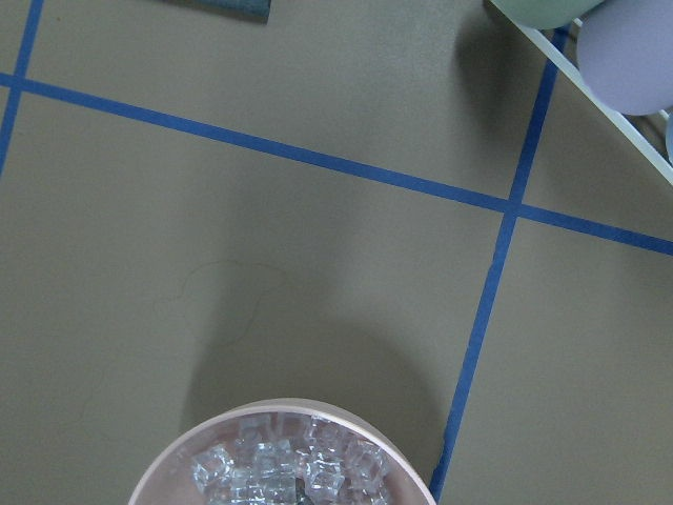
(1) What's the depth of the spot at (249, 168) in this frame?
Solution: 0.377 m
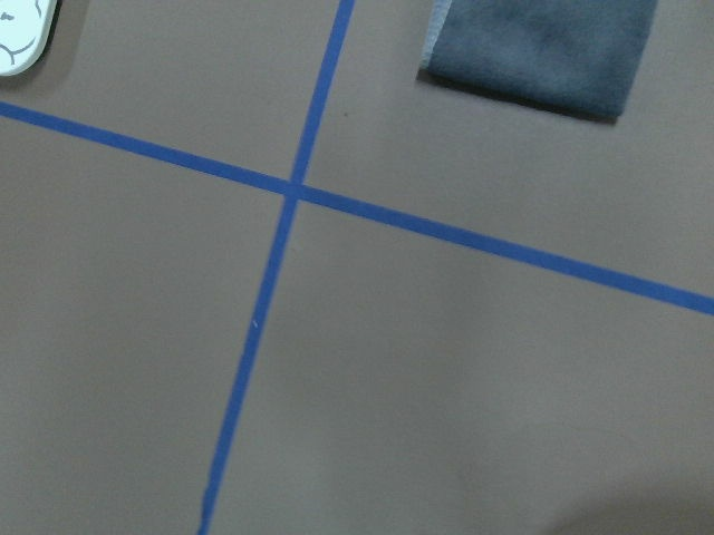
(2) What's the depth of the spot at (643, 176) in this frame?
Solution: 0.310 m
